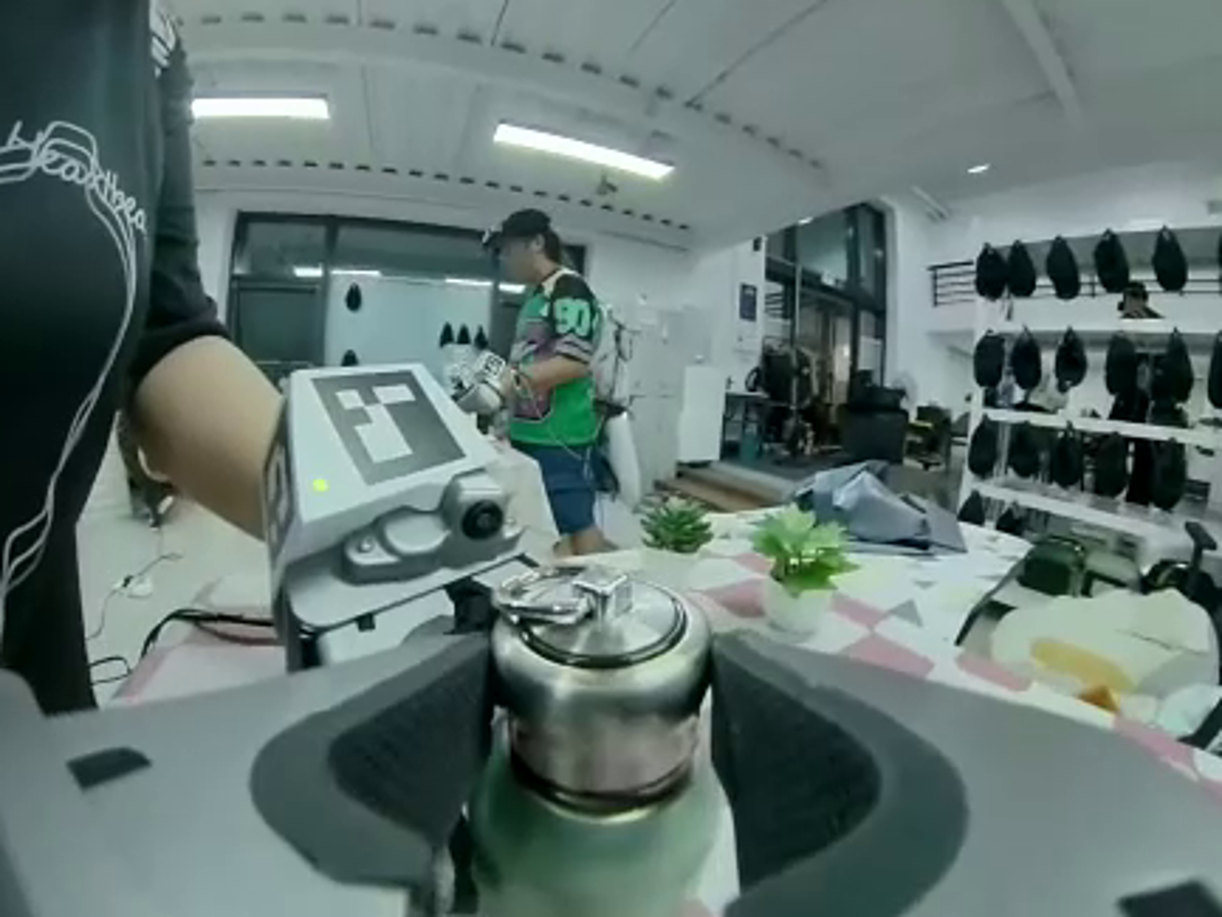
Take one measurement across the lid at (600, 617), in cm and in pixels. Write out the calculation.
True span ≈ 4.1 cm
Endpoints: (506, 617), (684, 617)
Apparent span = 684 - 506 = 178 px
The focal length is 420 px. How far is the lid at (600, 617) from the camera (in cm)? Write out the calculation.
Depth = focal length × true span / apparent span = 420 × 4.1 / 178 = 9.7 cm
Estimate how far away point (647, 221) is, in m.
4.325
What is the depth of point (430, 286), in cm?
397.5
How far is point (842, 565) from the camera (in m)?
0.281
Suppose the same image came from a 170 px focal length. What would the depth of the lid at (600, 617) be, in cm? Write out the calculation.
Depth = focal length × true span / apparent span = 170 × 4.1 / 178 = 3.9 cm
